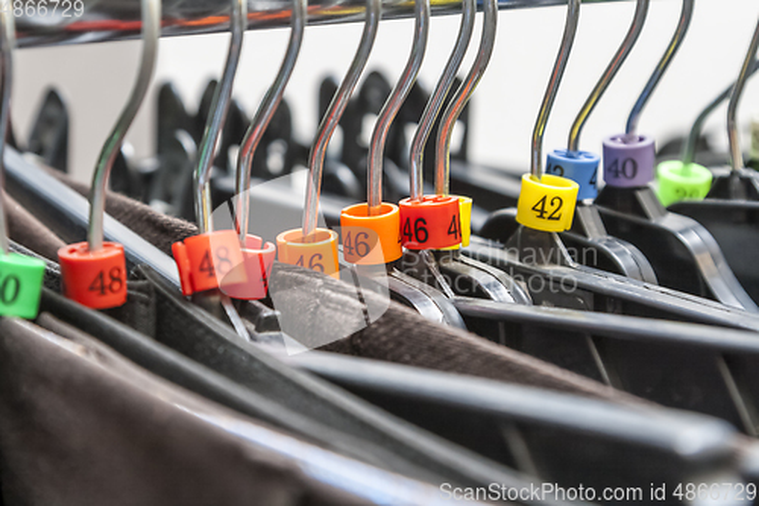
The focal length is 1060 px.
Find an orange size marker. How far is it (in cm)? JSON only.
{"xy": [208, 262], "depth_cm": 42.9}
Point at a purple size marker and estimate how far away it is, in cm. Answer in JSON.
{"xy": [629, 161], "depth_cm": 57.7}
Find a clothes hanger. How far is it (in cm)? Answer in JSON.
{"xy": [539, 420], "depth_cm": 33.2}
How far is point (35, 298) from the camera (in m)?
0.407
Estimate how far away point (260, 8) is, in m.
0.478
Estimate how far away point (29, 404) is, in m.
0.393
